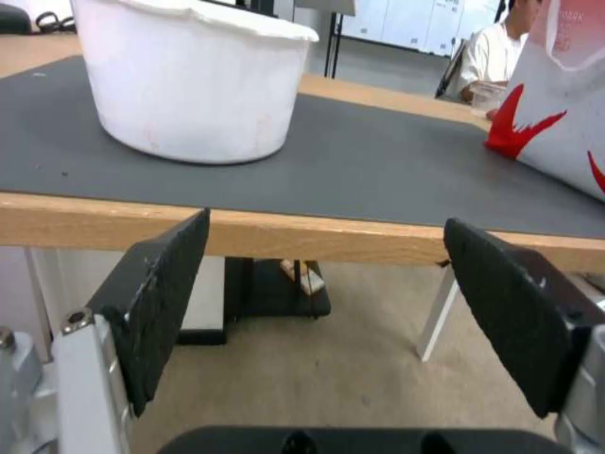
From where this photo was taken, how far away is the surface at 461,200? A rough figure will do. Approx. 1 ft.
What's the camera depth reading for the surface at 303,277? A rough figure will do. Approx. 5 ft.
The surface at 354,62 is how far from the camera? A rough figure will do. Approx. 10 ft.
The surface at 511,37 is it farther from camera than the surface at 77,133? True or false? True.
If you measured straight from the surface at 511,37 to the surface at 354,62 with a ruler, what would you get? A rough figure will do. Approx. 4 ft.
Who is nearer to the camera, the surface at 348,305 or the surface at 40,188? The surface at 40,188.
